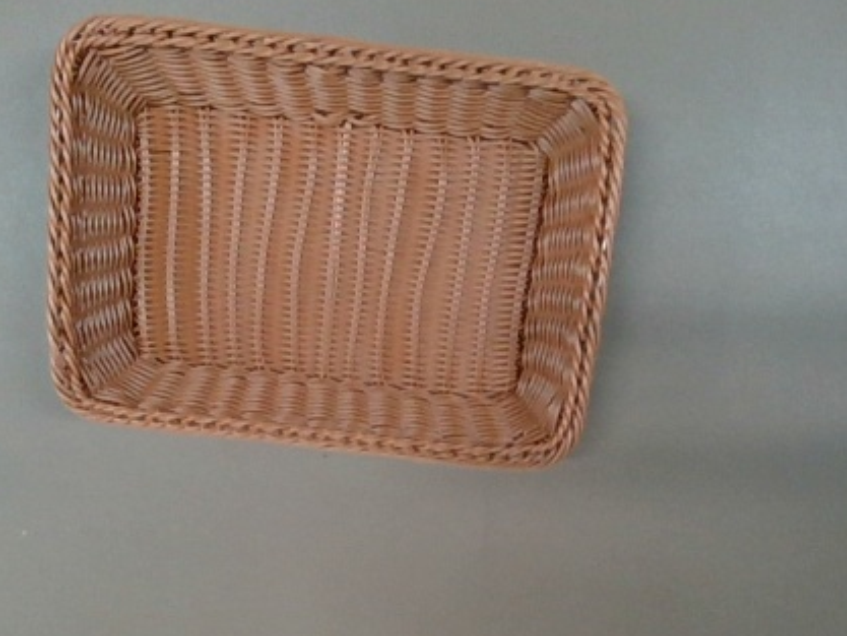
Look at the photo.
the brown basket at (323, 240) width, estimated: 10 inches
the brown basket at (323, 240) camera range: 21 inches
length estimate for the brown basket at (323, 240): 13 inches
